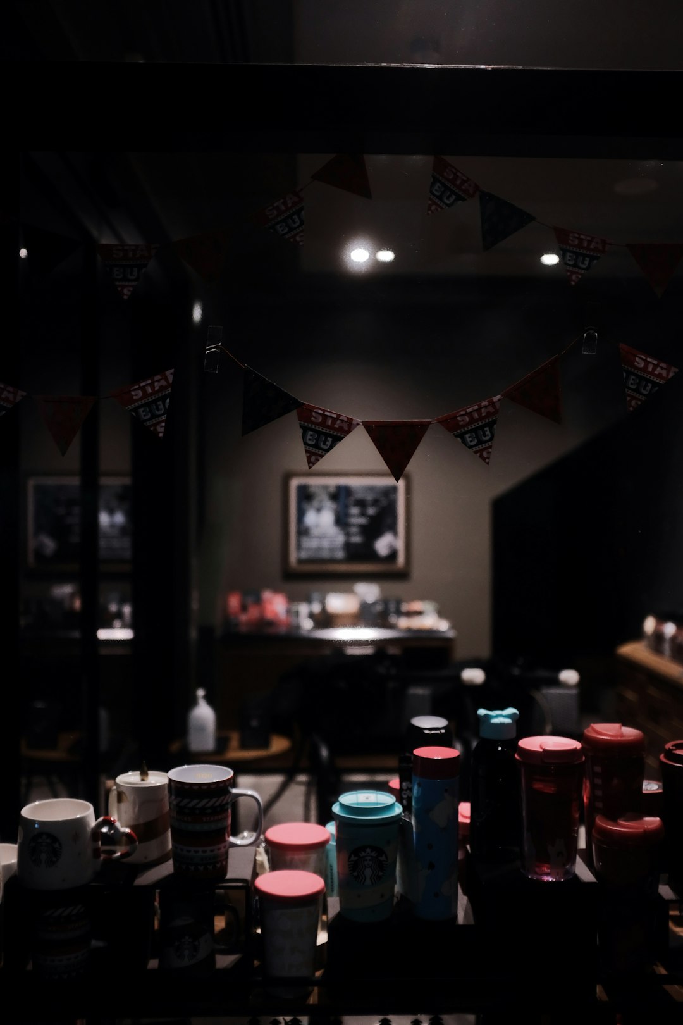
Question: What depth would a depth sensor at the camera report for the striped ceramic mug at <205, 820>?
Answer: 126 centimeters.

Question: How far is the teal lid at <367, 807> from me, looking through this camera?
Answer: 124 centimeters.

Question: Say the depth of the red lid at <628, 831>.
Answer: 124 centimeters.

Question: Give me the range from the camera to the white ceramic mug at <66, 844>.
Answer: 123 centimeters.

